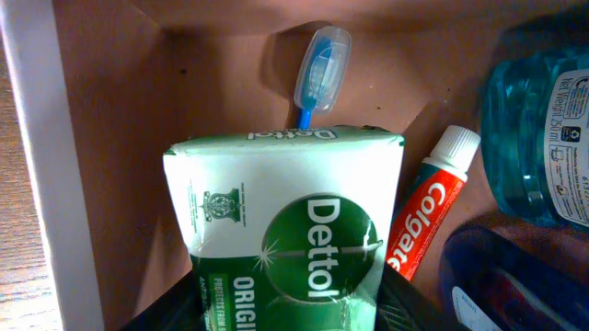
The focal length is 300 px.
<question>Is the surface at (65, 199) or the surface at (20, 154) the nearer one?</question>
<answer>the surface at (65, 199)</answer>
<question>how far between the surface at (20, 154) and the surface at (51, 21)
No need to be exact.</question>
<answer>121 mm</answer>
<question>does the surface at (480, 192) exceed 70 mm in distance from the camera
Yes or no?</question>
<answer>yes</answer>
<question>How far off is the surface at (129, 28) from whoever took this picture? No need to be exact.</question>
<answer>96 mm</answer>
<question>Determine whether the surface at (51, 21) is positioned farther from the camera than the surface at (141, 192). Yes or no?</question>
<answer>no</answer>
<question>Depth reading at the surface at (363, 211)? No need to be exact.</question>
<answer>66 mm</answer>
